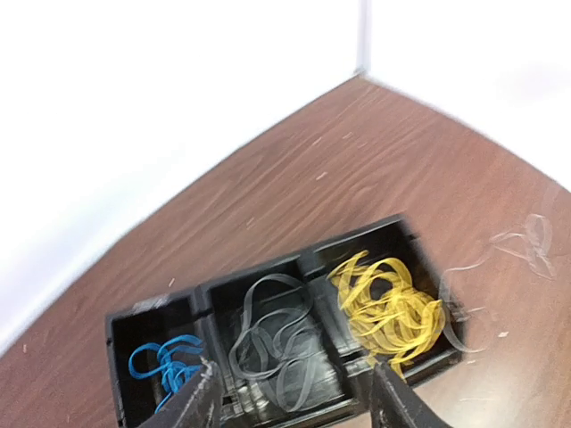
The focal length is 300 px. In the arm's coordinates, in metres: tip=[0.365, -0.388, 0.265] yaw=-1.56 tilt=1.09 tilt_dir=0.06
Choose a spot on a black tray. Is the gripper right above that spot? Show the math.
Black tray: pixel (205, 311)
Spot straight below the gripper: (315, 407)
Gap right in the picture ≈ -0.106 m
Gap up in the picture ≈ 0.088 m
Picture right, in the arm's axes = (cos(yaw), sin(yaw)) = (cos(-1.56), sin(-1.56)) = (0.011, -1.000)
Picture up, in the arm's axes = (-sin(yaw), cos(yaw)) = (1.000, 0.011)
Move = gap right * picture right + gap up * picture up = -0.106 * (0.011, -1.000) + 0.088 * (1.000, 0.011) = (0.087, 0.107) m
Goal = tip + move = (0.365, -0.388) + (0.087, 0.107) = (0.452, -0.281) m
Distance to move = sqrt(0.087^2 + 0.107^2) = 0.138 m
Lined up (within 0.02 m)? 0.138 >= 0.02, so no
